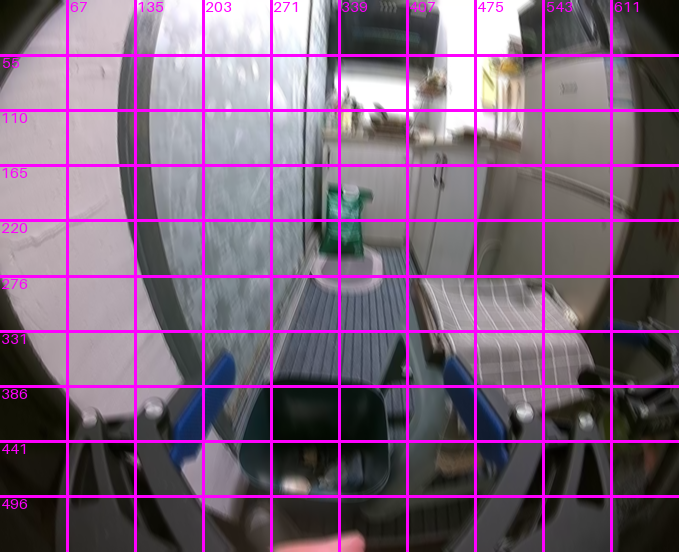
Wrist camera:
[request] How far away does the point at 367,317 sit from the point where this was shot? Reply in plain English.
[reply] From the viewpoint of this photo, the point at 367,317 is 42.4 inches away.
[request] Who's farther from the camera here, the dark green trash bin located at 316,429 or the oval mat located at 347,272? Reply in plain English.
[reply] Of the dark green trash bin located at 316,429 and the oval mat located at 347,272, the camera is farther from the oval mat.
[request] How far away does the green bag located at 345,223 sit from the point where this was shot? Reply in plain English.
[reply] The range from the camera to the green bag located at 345,223 is 59.6 inches.
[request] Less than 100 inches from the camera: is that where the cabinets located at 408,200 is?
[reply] yes
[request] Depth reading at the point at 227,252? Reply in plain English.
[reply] The point at 227,252 has a depth from the camera of 18.7 inches.
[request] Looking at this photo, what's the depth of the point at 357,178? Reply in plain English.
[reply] The camera sees the point at 357,178 at a depth of 58.5 inches.
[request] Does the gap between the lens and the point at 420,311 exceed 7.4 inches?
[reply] yes
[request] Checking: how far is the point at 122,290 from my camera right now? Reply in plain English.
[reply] The distance between the camera and the point at 122,290 comes out to 6.9 inches.
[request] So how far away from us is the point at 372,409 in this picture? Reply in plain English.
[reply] The depth of the point at 372,409 is 17.5 inches.
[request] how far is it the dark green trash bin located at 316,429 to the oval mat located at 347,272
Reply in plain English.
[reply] The distance separating the dark green trash bin located at 316,429 and the oval mat located at 347,272 is roughly 38.6 inches.
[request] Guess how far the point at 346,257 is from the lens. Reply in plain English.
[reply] From the viewpoint of this photo, the point at 346,257 is 62.0 inches away.
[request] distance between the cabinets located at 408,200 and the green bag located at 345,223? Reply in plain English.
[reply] The straight-line distance between the cabinets located at 408,200 and the green bag located at 345,223 is 16.6 inches.
